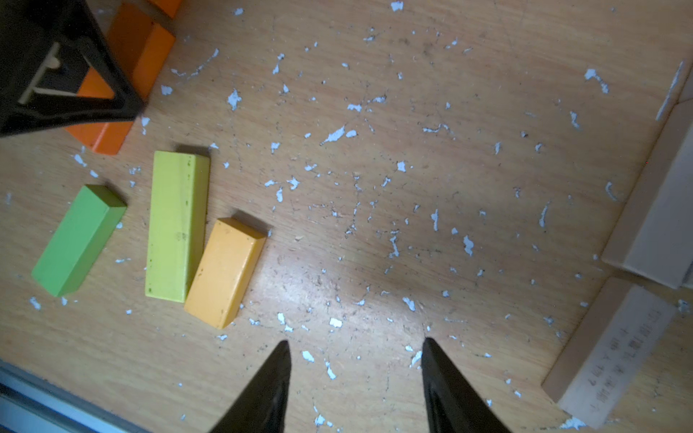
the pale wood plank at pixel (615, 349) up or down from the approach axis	down
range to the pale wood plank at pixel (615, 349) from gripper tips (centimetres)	15
